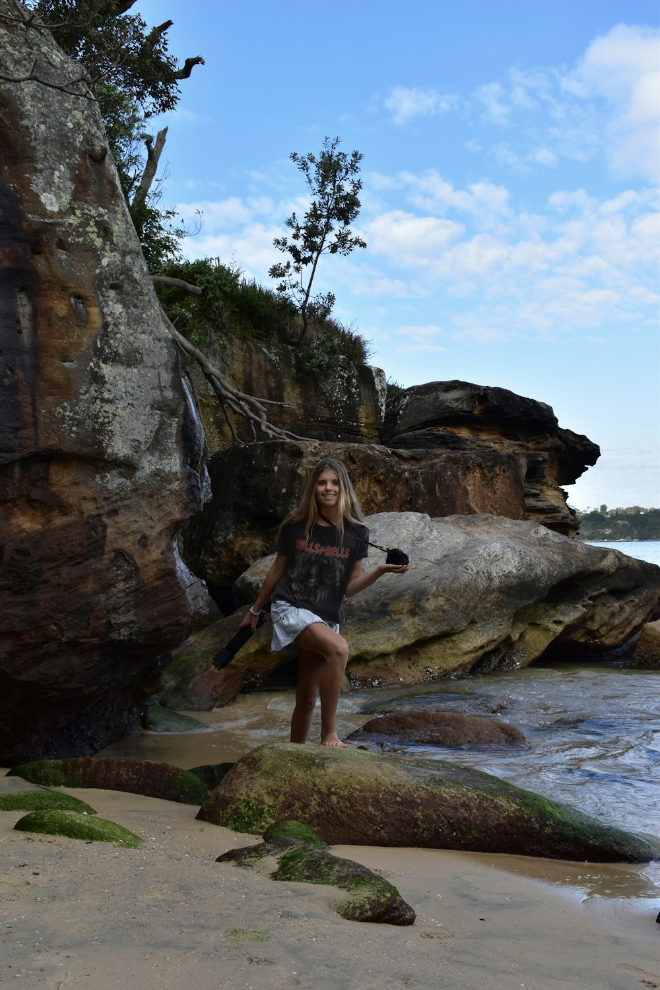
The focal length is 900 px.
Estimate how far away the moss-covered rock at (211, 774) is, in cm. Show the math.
Opposite edges: (234, 762), (208, 790)
Physical size: about 19.7 cm
Apparent size = sqrt((234 - 208)^2 + (790 - 762)^2) = 38 px
Depth = focal length * physical size / apparent size = 900 * 19.7 / 38 = 466.6 cm
